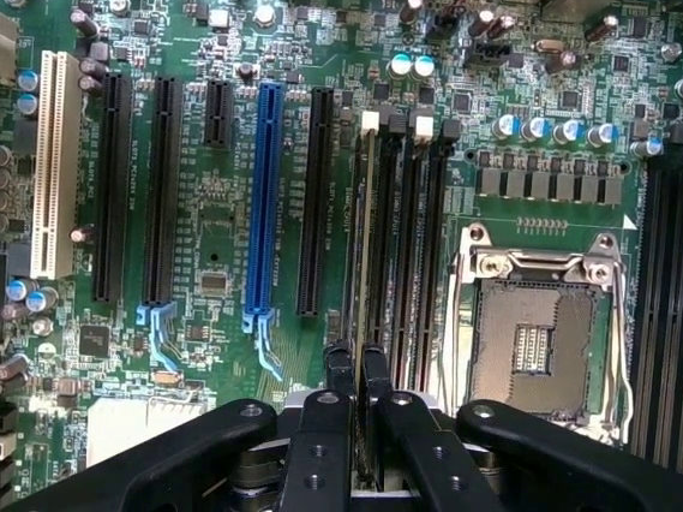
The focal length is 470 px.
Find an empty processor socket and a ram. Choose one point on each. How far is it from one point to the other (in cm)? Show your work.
Empty processor socket: pixel (533, 344), depth ≈ 19.7 cm
Ram: pixel (358, 250), depth ≈ 19.3 cm
Offset in the image plane ≈ 8.4 cm
Depth offset = 19.7 - 19.3 = 0.4 cm
Total distance = √(offset in the image plane² + depth offset²) = √(8.4² + 0.4²) = 8.4 cm
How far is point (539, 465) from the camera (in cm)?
9.0
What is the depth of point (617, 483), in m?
0.077
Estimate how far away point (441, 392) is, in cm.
19.6
